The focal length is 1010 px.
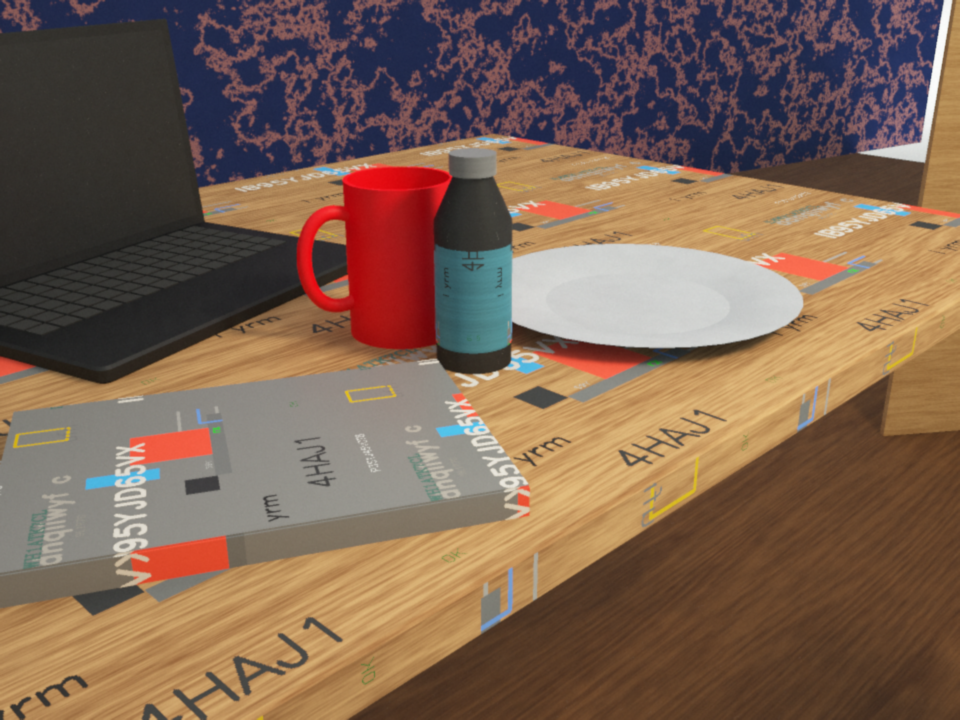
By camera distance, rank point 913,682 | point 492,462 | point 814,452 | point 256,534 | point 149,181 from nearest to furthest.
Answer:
1. point 256,534
2. point 492,462
3. point 149,181
4. point 913,682
5. point 814,452

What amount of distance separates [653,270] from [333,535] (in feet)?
1.51

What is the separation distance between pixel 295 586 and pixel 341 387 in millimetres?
177

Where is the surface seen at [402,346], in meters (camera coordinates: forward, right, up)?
(0.699, -0.054, 0.009)

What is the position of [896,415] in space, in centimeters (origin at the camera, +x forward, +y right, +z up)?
(211.9, 87.6, -11.7)

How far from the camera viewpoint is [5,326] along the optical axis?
0.71 m

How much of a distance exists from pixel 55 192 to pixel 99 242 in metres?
0.06

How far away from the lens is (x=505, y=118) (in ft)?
12.52

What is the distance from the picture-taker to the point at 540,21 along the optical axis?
376.0cm

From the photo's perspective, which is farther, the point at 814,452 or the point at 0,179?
the point at 814,452

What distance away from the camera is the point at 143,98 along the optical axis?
0.90 meters

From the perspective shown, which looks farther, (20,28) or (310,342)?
(20,28)

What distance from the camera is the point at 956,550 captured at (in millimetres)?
1740

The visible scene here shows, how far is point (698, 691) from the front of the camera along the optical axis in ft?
4.65

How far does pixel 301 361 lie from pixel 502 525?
245mm

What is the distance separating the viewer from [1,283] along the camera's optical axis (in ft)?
2.60

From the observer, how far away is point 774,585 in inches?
64.88
